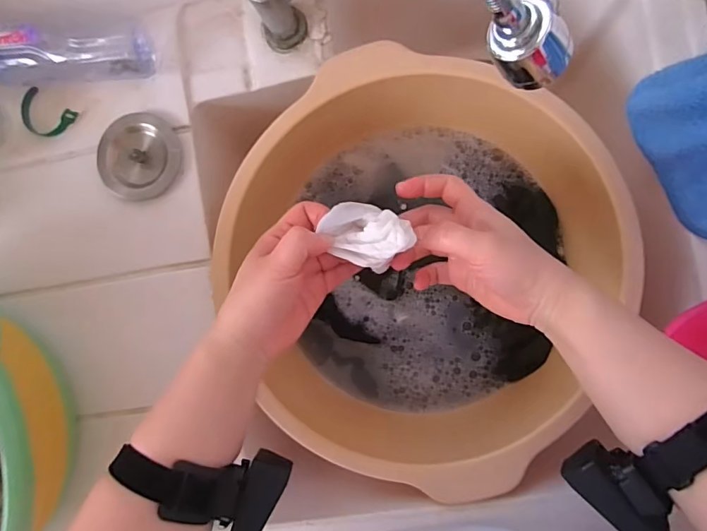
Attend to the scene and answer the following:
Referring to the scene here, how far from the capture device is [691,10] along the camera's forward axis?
0.399 m

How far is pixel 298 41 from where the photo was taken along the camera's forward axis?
1.515ft

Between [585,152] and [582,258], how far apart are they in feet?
0.377

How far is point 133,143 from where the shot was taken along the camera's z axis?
46.6cm

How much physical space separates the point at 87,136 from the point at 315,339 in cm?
32.1

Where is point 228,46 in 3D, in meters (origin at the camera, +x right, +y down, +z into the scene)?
(-0.127, -0.221, 0.476)

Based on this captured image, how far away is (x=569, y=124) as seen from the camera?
412mm

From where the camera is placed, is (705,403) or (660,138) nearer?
(705,403)

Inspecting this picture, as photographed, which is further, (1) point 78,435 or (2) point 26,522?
(1) point 78,435

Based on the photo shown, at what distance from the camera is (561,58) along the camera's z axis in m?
0.319

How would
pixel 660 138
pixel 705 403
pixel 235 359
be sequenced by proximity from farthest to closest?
pixel 660 138 → pixel 235 359 → pixel 705 403

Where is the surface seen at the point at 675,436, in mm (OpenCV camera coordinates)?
(186, 99, 272)

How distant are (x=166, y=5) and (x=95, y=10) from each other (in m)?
0.065

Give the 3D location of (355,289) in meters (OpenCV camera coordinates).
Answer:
(0.003, 0.027, 0.547)

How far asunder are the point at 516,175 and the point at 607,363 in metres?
0.278

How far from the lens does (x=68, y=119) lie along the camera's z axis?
0.480 meters

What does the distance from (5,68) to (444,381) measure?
56.0 centimetres

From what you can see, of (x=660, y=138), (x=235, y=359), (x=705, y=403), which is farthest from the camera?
(x=660, y=138)

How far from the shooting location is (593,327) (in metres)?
0.301

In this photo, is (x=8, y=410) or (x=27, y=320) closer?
(x=8, y=410)

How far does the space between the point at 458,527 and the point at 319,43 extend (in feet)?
1.533

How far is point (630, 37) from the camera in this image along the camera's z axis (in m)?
0.437

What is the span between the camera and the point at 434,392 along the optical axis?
53.3cm
